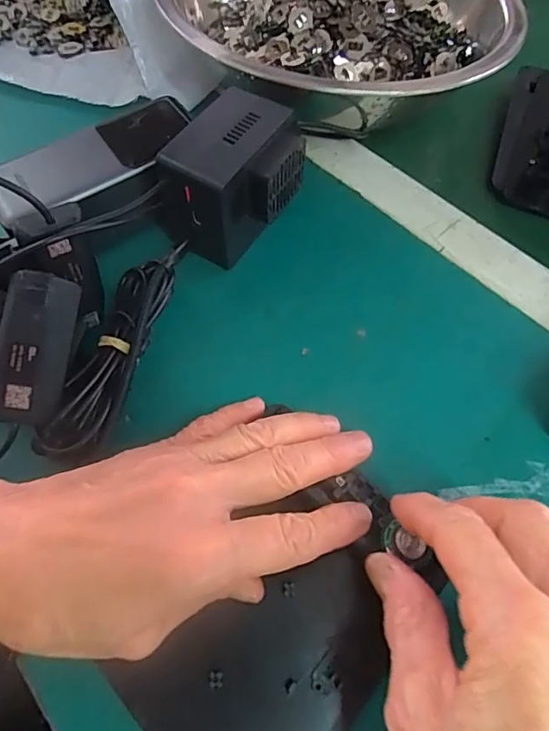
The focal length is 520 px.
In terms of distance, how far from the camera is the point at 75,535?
0.193 meters

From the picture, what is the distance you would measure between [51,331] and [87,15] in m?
0.369

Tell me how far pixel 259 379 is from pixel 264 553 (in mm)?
97

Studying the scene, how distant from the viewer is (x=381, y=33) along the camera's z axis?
33.4 centimetres

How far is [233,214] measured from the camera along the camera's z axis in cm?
27.6

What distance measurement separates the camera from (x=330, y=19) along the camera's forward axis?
1.064 feet

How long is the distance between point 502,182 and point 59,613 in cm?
35.1

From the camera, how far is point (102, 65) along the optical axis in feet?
1.288

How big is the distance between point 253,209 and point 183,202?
0.141ft

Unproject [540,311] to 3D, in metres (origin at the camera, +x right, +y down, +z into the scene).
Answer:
(0.155, -0.036, 0.302)

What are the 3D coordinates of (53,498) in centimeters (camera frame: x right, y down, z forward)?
(-8.4, 4.7, 20.5)

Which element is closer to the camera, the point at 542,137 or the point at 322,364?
the point at 322,364

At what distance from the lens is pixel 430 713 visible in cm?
16.2

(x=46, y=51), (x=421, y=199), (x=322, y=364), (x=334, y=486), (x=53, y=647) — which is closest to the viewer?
(x=53, y=647)

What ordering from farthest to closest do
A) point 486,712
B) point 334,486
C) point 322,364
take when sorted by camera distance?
point 322,364 → point 334,486 → point 486,712

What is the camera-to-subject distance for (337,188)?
34.2 cm

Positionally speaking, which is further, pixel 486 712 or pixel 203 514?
pixel 203 514

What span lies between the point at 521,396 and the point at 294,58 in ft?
0.827

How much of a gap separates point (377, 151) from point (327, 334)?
16.1cm

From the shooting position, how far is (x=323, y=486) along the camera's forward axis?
0.245 metres

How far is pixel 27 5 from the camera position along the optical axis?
0.432 m

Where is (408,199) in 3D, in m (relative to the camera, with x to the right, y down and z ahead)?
(0.091, -0.117, 0.339)

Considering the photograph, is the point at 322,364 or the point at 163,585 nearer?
the point at 163,585
